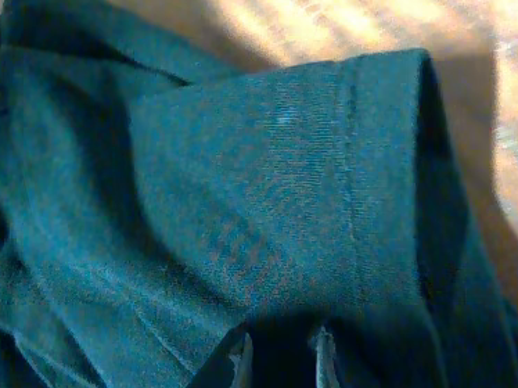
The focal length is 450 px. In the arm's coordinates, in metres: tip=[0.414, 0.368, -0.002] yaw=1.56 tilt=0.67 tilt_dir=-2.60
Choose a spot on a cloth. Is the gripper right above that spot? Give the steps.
Cloth: pixel (229, 294)
Going straight down, the gripper lands at: (284, 362)
Error right in the picture ~ -0.011 m
Error up in the picture ~ 0.015 m
Picture right, in the arm's axes = (cos(yaw), sin(yaw)) = (cos(1.56), sin(1.56)) = (0.011, 1.000)
Picture up, in the arm's axes = (-sin(yaw), cos(yaw)) = (-1.000, 0.011)
Move = error right * picture right + error up * picture up = -0.011 * (0.011, 1.000) + 0.015 * (-1.000, 0.011) = (-0.015, -0.011) m
New position = tip + move = (0.414, 0.368) + (-0.015, -0.011) = (0.399, 0.357) m
Distance to move = sqrt((-0.015)**2 + (-0.011)**2) = 0.019 m
Lined up (within 0.02 m)? 0.019 < 0.02, so yes
